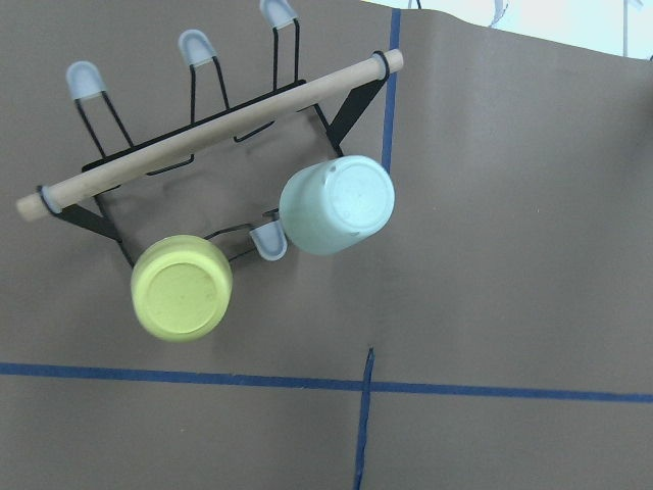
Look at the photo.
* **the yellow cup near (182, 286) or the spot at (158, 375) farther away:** spot at (158, 375)
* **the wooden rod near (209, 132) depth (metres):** 0.292
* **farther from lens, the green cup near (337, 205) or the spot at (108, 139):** spot at (108, 139)
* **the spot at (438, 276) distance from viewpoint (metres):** 0.506
